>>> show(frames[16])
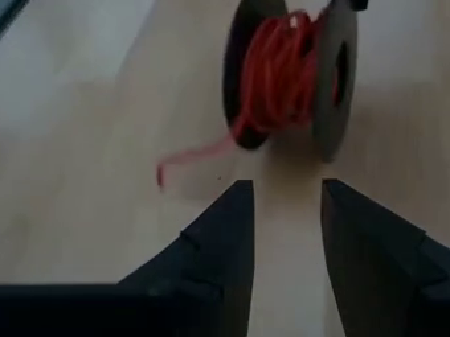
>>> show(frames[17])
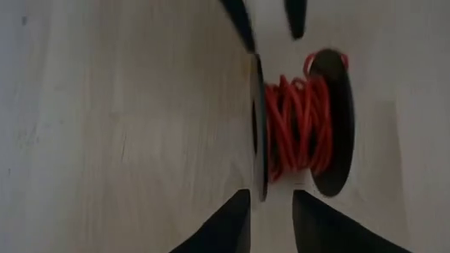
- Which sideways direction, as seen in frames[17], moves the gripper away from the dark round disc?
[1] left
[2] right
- [1] left
